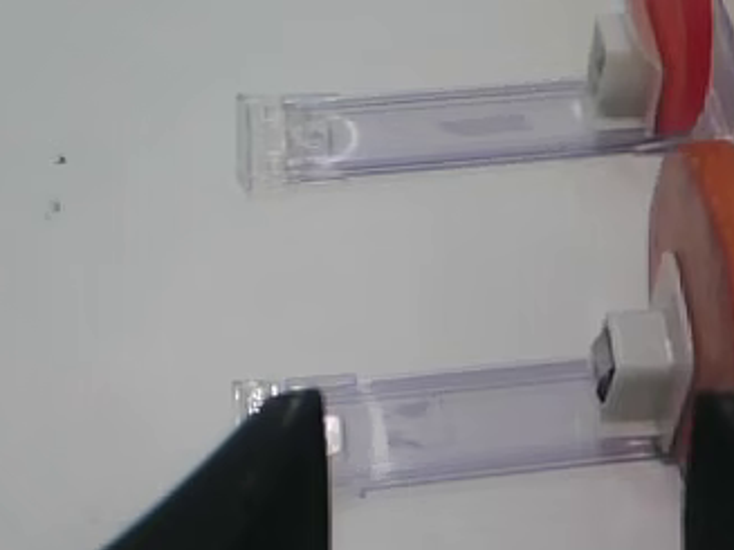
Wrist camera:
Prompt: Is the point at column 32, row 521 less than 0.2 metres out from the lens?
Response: No

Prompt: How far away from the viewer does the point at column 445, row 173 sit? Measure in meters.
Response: 0.386 metres

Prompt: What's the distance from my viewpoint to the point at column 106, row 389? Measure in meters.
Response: 0.355 metres

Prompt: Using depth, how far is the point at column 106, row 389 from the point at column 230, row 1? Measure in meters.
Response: 0.167 metres

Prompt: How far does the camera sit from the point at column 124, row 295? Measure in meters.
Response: 0.372 metres

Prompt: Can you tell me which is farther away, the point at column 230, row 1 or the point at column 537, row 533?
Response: The point at column 230, row 1

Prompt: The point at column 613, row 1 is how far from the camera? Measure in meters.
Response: 0.422 metres

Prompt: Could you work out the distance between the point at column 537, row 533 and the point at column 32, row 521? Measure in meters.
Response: 0.144 metres

